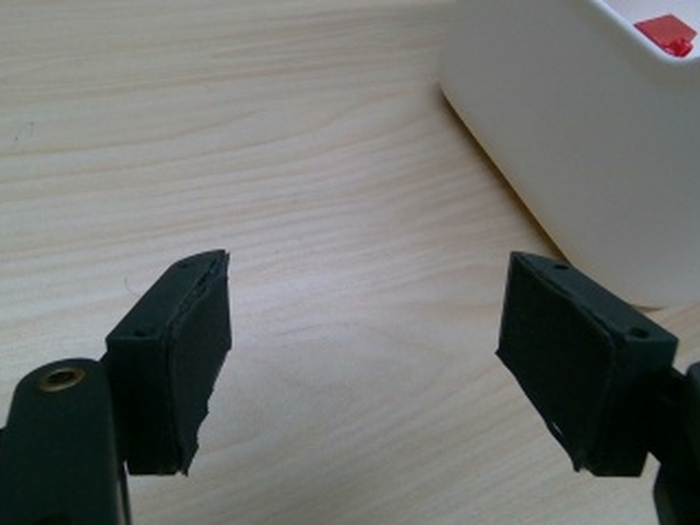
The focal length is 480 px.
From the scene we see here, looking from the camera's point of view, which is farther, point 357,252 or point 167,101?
point 167,101

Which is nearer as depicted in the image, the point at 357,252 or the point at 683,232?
the point at 683,232

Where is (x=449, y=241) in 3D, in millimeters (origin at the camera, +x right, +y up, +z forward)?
(41, 9, 201)

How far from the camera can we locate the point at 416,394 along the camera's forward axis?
16.2 centimetres

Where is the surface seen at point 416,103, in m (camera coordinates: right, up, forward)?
(0.034, 0.082, 0.249)

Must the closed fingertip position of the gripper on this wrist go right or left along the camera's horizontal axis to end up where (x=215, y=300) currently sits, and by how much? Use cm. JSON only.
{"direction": "left", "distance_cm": 3.0}

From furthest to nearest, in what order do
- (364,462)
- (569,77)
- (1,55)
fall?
(1,55), (569,77), (364,462)

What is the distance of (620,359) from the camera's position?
0.229ft

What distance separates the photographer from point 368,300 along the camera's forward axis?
17.9 cm

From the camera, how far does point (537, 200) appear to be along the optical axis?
0.200 metres

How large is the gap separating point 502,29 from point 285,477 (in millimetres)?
184

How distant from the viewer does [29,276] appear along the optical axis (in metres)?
0.161

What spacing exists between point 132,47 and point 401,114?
5.61 inches

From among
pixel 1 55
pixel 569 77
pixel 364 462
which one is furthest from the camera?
pixel 1 55

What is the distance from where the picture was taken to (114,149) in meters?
0.199

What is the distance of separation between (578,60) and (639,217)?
56 mm

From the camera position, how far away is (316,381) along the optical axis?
0.519ft

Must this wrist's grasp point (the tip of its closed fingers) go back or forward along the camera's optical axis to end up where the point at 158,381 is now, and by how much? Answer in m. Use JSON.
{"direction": "back", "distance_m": 0.046}

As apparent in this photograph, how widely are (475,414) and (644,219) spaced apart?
85 mm

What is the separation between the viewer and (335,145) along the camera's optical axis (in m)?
0.222

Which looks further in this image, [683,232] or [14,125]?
[14,125]

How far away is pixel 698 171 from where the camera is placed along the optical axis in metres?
0.142

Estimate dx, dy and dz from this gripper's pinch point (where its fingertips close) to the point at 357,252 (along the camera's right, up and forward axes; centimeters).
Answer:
(-0.1, 1.1, 7.6)

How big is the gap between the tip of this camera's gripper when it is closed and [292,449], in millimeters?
63

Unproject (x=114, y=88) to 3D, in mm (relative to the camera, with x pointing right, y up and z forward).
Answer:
(-112, 82, 219)

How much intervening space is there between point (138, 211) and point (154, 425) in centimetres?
13.4

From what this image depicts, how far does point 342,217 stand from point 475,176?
71 millimetres
